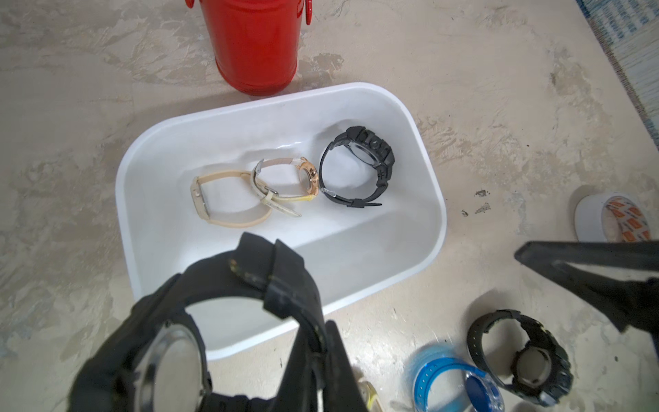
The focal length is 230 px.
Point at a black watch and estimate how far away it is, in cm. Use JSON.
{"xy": [543, 378], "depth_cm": 21.1}
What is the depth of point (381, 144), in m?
0.216
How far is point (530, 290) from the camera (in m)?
0.272
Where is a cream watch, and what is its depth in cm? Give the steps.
Position in the image: (268, 195)
Edge pixels: (252, 188), (318, 186)
Apparent size = sqrt((318 - 252)^2 + (188 - 186)^2) = 66 px
Actual size ≈ 6.5 cm
Depth = focal length * actual size / apparent size = 230 * 6.5 / 66 = 22.7 cm
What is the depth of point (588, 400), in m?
0.260
